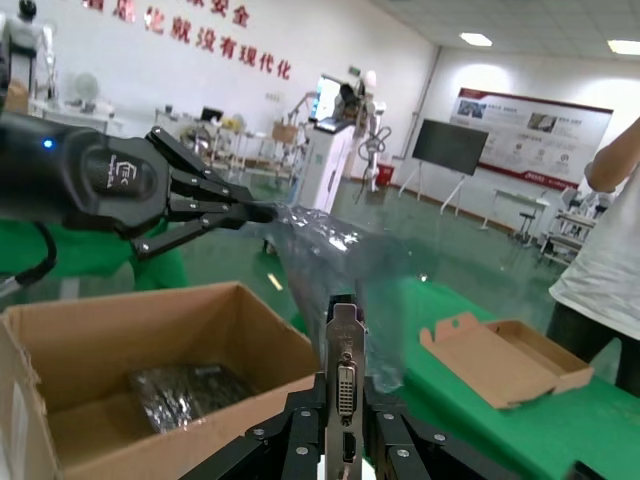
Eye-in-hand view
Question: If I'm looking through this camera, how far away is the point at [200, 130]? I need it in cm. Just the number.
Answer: 565.0

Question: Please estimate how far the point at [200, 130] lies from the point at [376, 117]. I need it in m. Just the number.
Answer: 3.460

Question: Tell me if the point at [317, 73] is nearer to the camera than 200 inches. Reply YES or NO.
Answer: NO

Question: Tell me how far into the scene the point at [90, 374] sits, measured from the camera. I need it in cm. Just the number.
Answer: 50.4

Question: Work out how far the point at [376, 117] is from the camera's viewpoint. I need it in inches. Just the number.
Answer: 119.8

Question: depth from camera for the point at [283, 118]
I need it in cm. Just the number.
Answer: 683.2

